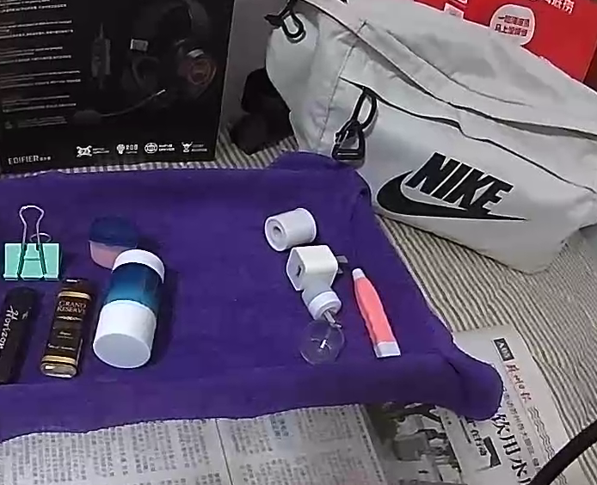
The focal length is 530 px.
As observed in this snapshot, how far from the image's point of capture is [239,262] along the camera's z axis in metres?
0.411

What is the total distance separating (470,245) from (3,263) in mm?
423

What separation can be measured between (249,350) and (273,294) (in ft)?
0.193

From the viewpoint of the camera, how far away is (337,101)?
1.490 feet

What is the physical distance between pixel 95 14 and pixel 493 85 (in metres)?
0.363

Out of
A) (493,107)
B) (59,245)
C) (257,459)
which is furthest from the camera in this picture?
(493,107)

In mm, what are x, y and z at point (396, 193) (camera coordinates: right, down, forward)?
(92, -47, 485)

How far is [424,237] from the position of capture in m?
0.515

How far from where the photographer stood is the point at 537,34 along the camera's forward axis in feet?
1.803

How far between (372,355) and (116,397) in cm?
18.7

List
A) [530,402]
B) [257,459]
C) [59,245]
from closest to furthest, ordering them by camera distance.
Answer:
[257,459] → [59,245] → [530,402]

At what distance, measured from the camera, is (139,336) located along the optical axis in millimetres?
297

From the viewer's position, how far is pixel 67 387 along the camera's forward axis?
0.255 m

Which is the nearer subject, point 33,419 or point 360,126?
point 33,419

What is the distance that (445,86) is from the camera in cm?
46.8

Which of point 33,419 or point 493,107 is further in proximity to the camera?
point 493,107

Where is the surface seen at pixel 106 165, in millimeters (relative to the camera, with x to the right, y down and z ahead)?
(-179, -78, 481)

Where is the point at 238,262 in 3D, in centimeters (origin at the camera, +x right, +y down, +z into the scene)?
(-4.7, 1.6, 41.1)

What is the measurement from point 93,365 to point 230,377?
9.2 cm

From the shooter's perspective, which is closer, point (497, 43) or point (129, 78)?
point (129, 78)

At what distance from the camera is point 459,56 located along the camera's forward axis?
0.462 m

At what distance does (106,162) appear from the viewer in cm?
47.8

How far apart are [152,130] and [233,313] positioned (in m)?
0.209
